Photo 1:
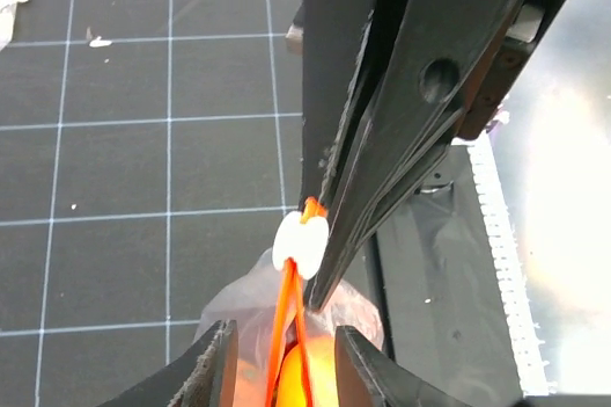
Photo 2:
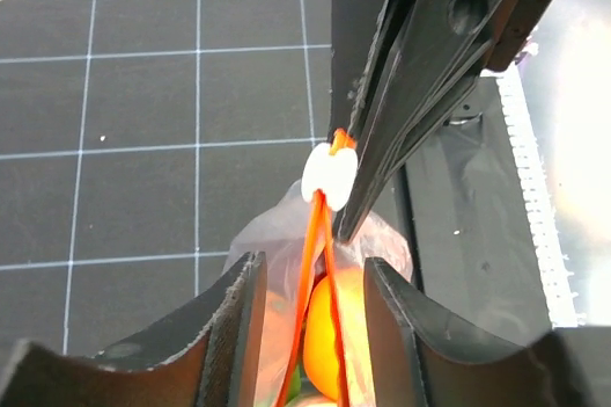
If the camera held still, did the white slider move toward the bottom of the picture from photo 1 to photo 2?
No.

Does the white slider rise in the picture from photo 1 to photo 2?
Yes.

